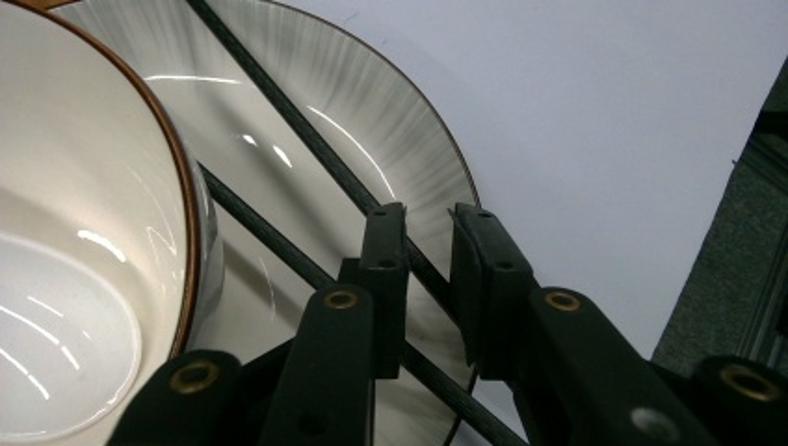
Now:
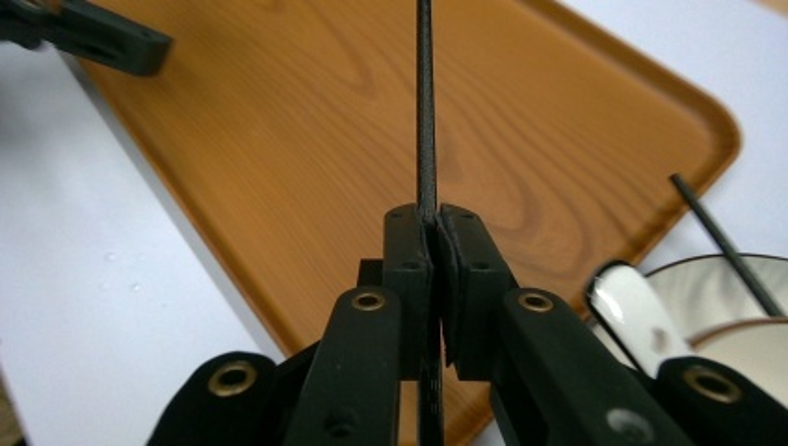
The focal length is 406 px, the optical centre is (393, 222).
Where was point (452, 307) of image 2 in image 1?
on the gripper
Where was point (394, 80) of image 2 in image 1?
out of view
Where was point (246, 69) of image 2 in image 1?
out of view
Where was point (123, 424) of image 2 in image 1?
out of view
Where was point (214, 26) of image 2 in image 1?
out of view
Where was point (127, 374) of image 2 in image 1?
out of view
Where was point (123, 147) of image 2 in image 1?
out of view
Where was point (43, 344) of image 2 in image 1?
out of view
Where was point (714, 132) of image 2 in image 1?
out of view
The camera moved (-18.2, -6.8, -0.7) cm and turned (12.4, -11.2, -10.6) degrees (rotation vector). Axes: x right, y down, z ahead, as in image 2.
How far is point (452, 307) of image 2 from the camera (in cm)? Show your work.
In image 1: it moves with the camera, so can't triangulate
Depth ≈ 8.2 cm
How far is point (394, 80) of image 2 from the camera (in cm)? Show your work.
In image 1: out of view, so can't triangulate
Depth ≈ 24.7 cm
